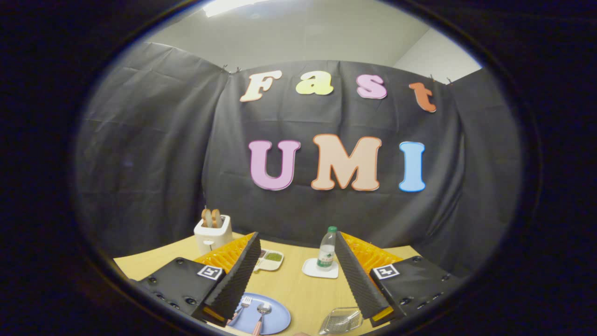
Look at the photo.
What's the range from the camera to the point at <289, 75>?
around 86.6 centimetres
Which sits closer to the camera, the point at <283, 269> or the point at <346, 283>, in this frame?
the point at <346, 283>
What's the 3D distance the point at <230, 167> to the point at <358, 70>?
around 115.4 centimetres
